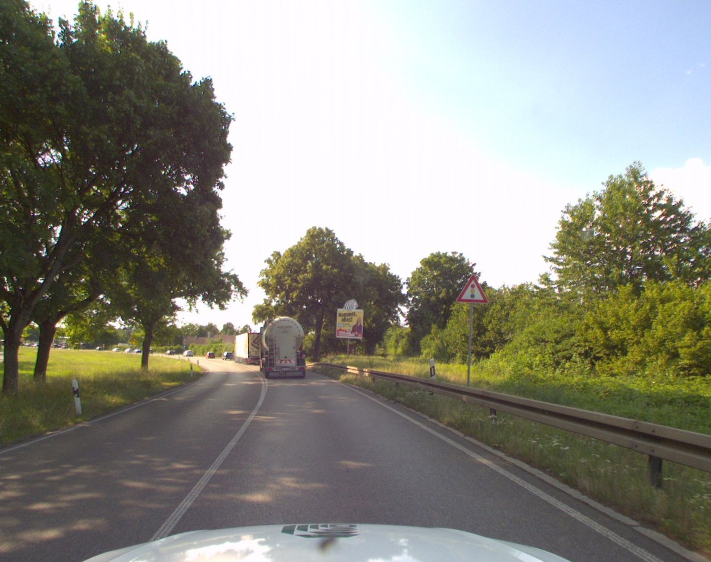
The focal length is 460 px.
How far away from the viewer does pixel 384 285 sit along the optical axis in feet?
241

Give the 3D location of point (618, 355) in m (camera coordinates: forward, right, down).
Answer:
(18.83, 10.20, 2.95)

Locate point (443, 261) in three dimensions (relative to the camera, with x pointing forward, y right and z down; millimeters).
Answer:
(71067, 12716, -2550)

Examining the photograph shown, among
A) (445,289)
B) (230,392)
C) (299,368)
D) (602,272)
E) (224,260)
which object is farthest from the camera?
(445,289)

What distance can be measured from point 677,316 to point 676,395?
25.0 feet

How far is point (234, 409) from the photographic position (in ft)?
39.8

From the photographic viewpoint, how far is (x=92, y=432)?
8.82 m

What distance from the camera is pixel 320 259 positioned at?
49751 millimetres

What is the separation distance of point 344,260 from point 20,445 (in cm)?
4043

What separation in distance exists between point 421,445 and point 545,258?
18.0 meters

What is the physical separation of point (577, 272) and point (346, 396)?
12724 millimetres

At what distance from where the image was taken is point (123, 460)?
623cm

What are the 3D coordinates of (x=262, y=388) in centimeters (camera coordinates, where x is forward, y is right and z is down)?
(1922, -408, 459)

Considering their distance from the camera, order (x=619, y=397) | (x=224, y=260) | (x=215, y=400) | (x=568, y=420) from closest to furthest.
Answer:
1. (x=568, y=420)
2. (x=619, y=397)
3. (x=215, y=400)
4. (x=224, y=260)

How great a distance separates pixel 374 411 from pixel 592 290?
15694 mm

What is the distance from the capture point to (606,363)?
60.9ft

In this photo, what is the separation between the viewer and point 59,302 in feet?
52.2

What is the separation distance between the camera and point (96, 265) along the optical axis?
19.8 m

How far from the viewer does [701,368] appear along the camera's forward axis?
15.6 metres

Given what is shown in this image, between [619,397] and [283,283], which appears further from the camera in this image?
[283,283]

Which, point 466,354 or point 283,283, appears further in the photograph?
point 283,283

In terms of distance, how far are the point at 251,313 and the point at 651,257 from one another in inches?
1468

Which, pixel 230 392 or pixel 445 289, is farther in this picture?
pixel 445 289
